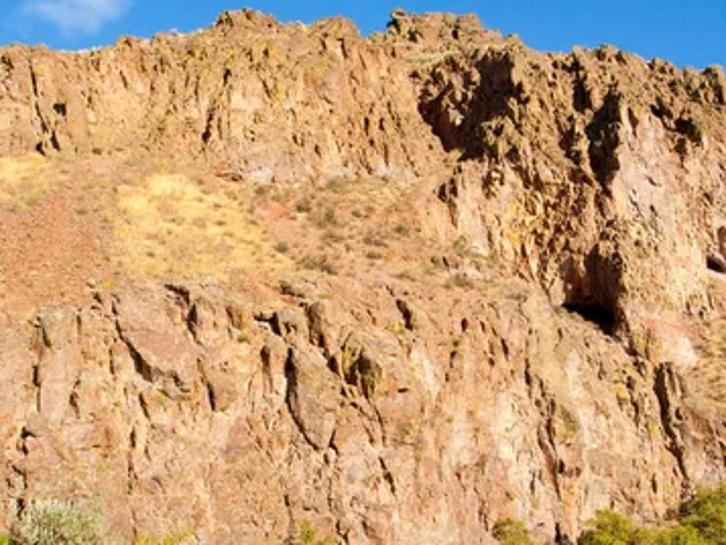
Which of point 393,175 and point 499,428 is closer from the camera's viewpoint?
point 499,428

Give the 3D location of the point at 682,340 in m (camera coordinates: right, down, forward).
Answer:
(16.78, 3.57, 53.23)

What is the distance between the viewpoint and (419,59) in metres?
72.0

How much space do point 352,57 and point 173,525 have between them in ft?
129

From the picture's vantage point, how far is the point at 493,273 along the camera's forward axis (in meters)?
52.1

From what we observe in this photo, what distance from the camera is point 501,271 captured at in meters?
53.6

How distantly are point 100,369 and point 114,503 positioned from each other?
5.03m

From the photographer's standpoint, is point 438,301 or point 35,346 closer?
point 35,346

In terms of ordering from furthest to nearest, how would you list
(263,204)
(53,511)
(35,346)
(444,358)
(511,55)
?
(511,55)
(263,204)
(444,358)
(35,346)
(53,511)

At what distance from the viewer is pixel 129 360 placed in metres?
35.7

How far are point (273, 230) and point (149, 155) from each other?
966 cm

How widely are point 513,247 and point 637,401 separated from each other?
1387cm

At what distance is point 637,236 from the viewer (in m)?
56.4

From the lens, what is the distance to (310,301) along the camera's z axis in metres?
39.9

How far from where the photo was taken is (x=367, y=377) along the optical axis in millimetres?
37471

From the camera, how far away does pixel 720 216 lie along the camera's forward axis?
2493 inches

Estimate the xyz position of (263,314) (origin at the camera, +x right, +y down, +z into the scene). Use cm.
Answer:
(-378, 159, 3930)

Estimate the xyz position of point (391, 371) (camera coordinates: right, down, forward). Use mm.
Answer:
(1056, 3646, 37845)

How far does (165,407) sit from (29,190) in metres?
17.8

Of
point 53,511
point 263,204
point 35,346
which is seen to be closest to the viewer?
point 53,511

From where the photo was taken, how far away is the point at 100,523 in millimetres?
29713

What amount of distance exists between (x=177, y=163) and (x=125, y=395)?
22.4 m

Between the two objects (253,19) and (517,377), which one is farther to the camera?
(253,19)
